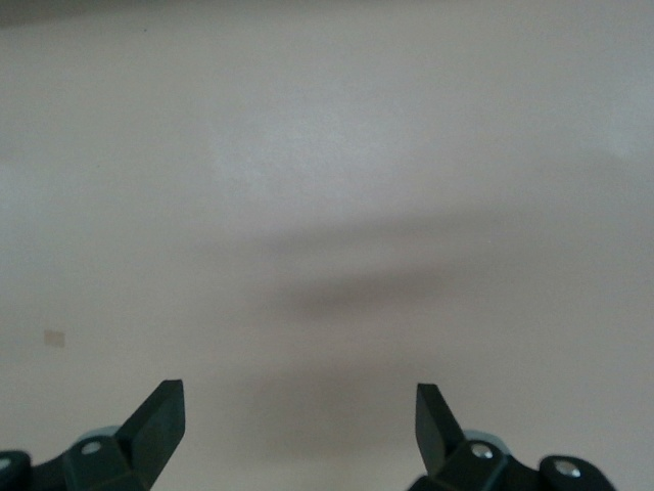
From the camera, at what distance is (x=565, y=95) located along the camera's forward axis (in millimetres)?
527

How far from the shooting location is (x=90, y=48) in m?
0.519

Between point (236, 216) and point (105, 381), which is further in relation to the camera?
point (105, 381)

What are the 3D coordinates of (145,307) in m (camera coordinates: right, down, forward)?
(-0.266, 0.087, 0.570)

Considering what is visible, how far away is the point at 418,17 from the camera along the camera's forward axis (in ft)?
1.682

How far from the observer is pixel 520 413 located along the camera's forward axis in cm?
59.3

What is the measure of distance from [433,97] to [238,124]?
0.265 meters

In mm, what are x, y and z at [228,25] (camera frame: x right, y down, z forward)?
(-133, -291, 514)

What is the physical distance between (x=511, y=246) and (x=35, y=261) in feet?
2.226

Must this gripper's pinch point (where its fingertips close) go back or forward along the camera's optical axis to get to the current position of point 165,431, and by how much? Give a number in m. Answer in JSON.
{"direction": "back", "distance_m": 0.030}

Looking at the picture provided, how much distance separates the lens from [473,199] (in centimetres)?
54.7

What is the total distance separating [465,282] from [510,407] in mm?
208

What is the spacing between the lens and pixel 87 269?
1.843 ft

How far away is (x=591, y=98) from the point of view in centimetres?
52.7

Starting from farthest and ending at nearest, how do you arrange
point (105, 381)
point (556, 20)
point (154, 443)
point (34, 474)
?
point (105, 381) > point (556, 20) > point (154, 443) > point (34, 474)

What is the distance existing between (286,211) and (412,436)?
388mm

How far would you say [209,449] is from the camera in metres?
0.602

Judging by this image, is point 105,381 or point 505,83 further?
point 105,381

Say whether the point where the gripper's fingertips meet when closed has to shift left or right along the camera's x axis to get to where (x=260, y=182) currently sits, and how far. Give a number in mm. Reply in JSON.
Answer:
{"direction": "left", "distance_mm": 85}

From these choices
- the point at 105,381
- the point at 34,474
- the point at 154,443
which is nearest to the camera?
the point at 34,474

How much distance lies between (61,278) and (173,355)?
0.633ft

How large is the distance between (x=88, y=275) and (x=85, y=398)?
190 millimetres

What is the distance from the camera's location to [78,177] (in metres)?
0.543

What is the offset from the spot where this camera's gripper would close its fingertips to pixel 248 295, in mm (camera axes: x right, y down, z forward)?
(-105, 9, 403)

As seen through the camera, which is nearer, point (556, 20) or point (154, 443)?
point (154, 443)

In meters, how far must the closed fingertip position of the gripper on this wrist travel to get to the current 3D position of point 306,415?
0.473

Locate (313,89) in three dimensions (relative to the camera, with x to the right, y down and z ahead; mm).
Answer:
(-22, -210, 526)
